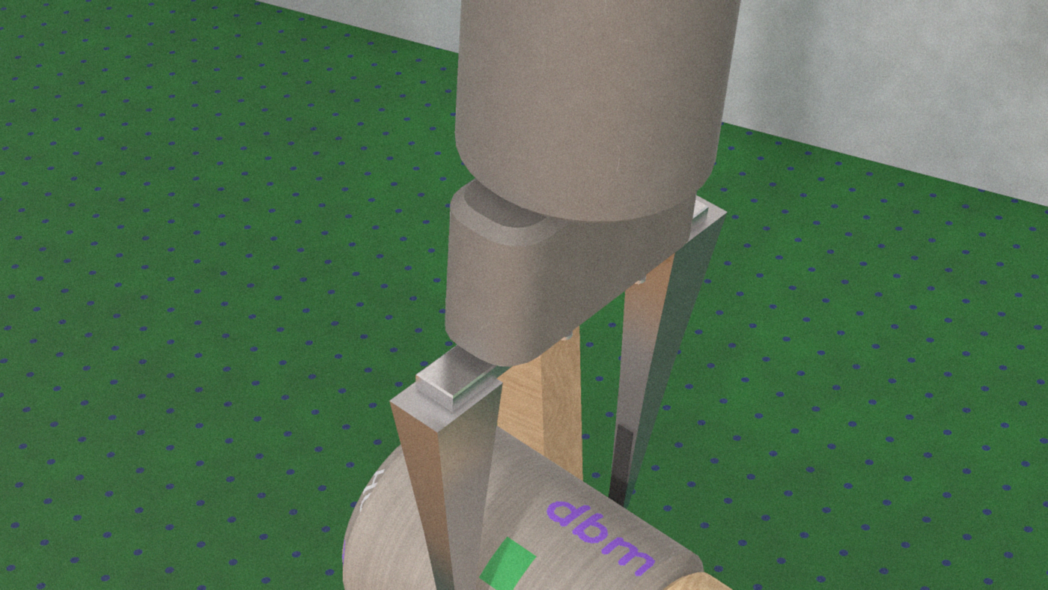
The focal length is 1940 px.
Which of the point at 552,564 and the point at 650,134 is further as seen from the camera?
the point at 552,564

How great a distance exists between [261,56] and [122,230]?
504mm

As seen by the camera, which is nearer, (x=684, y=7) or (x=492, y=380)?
(x=684, y=7)

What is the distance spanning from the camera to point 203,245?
265.8cm

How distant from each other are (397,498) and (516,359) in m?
0.12

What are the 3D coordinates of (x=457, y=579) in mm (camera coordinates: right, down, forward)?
(-20, 85, 583)

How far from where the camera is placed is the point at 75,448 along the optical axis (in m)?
2.32

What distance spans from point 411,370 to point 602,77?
196.0 centimetres

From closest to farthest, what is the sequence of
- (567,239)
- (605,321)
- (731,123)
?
(567,239) → (605,321) → (731,123)

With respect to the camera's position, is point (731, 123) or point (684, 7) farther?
point (731, 123)

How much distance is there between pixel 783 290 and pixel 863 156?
0.35 metres

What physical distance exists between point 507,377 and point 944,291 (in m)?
1.09

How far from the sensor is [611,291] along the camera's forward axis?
54.8 centimetres

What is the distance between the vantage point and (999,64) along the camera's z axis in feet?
8.48

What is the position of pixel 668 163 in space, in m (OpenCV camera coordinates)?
(0.037, -0.033, 0.495)

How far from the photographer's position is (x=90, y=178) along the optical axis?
2.81 metres

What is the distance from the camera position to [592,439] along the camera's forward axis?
2301 mm

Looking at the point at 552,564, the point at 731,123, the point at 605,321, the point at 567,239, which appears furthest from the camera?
the point at 731,123

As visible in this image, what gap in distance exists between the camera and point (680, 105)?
1.587 ft

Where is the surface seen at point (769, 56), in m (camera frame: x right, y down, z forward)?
(0.350, -0.340, 2.769)

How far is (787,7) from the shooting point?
2709mm

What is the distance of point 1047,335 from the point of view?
2432 mm

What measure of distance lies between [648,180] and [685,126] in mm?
17
